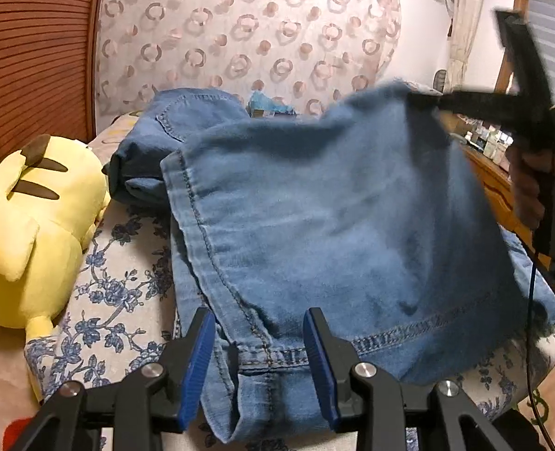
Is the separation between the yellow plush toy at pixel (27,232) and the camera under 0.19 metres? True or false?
false
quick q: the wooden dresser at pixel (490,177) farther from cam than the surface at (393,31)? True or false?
false
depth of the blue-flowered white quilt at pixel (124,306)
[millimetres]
167
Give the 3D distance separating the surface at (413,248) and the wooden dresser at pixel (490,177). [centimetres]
156.2
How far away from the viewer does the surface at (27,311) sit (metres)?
0.273
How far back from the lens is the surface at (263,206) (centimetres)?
20.5
